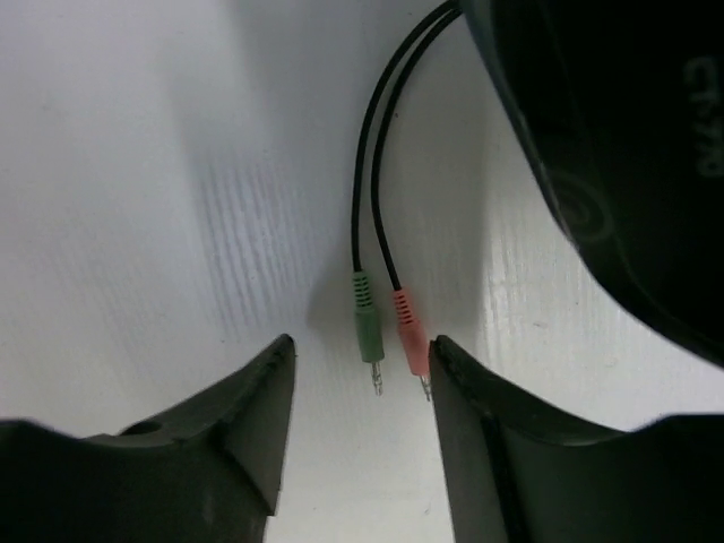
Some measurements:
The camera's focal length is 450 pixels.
Which sits further from the lens, the point at (506, 344) or the point at (208, 26)?
Options: the point at (208, 26) | the point at (506, 344)
the point at (506, 344)
what is distance of the point at (130, 476) to the camera
Options: 79 mm | 47 mm
47 mm
what is distance of the point at (242, 253) to the camera
Options: 150 mm | 80 mm | 282 mm
150 mm
Tell me how far into the scene the point at (358, 394) sits, measured from the camera.
Options: 168 mm | 349 mm | 1493 mm | 721 mm
168 mm
Give me the range from the camera to the point at (381, 195).
Options: 140 mm | 372 mm | 86 mm | 228 mm
140 mm
